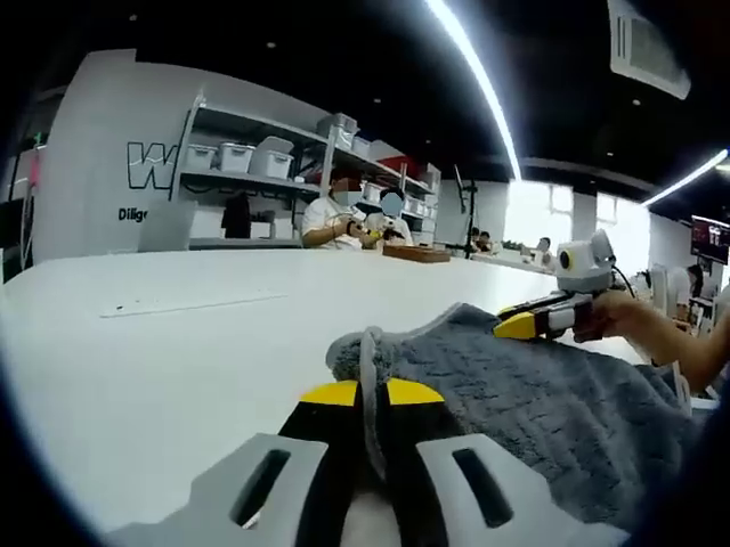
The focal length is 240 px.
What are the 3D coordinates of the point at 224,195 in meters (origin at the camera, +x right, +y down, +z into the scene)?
(-1.573, -0.837, 2.178)

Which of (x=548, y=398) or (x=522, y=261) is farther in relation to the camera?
(x=522, y=261)

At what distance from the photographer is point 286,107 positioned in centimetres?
248.2

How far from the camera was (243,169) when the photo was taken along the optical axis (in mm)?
1740

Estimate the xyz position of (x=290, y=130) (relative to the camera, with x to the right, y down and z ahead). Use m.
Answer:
(-0.786, -1.408, 2.002)

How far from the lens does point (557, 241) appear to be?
13.988 ft

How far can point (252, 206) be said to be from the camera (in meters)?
2.501

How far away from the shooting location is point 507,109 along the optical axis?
104.01 inches

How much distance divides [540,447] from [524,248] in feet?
12.625

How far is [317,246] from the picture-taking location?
1.486 m

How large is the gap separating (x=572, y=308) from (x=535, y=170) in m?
6.048

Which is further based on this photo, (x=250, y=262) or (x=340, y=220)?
(x=340, y=220)

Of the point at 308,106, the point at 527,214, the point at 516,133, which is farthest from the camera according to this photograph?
the point at 527,214

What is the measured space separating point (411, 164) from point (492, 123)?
1.982m

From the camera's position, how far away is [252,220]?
8.289ft

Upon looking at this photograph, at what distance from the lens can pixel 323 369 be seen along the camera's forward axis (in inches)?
7.35

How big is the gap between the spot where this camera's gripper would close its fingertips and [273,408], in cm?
7.0

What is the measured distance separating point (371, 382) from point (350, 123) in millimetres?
3159

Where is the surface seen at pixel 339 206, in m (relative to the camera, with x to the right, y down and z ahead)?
(-0.213, -0.461, 1.639)

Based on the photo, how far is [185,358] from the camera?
0.152 meters

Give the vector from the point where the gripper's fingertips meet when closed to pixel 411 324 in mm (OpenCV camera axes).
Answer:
(58, 18, 190)

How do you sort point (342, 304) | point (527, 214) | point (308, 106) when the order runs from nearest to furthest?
1. point (342, 304)
2. point (308, 106)
3. point (527, 214)

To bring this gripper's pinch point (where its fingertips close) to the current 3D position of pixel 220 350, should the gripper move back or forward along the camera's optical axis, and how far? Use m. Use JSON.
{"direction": "forward", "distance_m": 0.056}

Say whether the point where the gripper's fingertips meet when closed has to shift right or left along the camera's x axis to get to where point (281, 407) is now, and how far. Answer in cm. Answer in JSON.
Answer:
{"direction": "left", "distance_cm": 5.5}

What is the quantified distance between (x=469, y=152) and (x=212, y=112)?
4.756 meters

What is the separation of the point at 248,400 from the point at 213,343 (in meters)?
0.091

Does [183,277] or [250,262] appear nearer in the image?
[183,277]
